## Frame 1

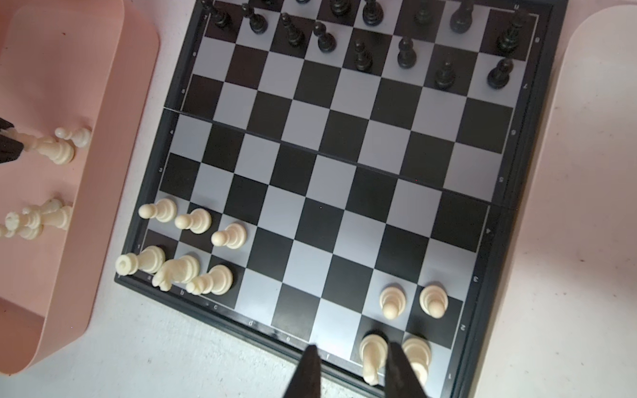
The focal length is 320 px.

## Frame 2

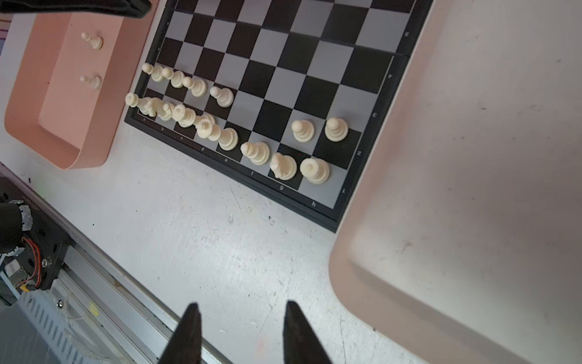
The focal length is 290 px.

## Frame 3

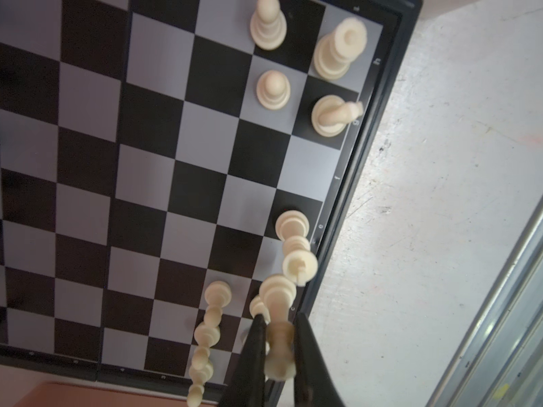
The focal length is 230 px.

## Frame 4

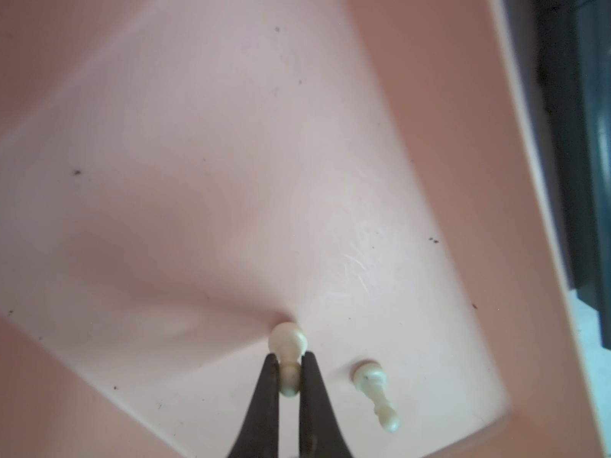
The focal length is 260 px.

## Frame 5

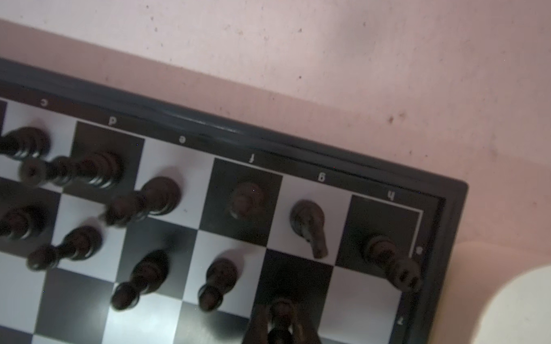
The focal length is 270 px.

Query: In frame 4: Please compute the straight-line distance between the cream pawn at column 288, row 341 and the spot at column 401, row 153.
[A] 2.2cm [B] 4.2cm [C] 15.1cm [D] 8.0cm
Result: [D]
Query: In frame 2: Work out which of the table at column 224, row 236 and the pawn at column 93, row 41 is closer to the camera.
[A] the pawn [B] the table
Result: [B]
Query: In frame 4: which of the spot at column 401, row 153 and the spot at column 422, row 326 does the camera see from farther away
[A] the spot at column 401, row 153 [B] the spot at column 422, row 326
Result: [B]
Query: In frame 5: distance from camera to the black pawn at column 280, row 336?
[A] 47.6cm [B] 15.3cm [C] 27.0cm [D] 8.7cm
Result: [D]
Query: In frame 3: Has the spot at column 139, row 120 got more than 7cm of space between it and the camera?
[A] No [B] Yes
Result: [B]
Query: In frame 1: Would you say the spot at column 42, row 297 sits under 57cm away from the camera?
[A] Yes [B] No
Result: [A]
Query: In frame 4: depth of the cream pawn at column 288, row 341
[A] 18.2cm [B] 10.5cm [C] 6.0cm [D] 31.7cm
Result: [B]
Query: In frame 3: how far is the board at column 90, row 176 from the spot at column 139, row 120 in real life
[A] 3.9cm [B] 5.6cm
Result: [A]
